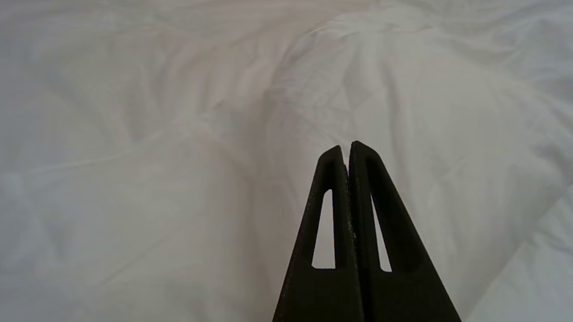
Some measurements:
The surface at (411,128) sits 31 centimeters from the camera.
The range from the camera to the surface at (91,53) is 81 centimeters.
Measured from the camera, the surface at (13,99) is 69 centimeters away.
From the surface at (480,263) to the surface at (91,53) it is 84 centimeters.
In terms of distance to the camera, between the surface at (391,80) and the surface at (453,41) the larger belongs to the surface at (453,41).
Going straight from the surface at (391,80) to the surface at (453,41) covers 16 centimeters.
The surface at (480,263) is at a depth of 29 centimeters.
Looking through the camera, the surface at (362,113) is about 30 centimeters away.
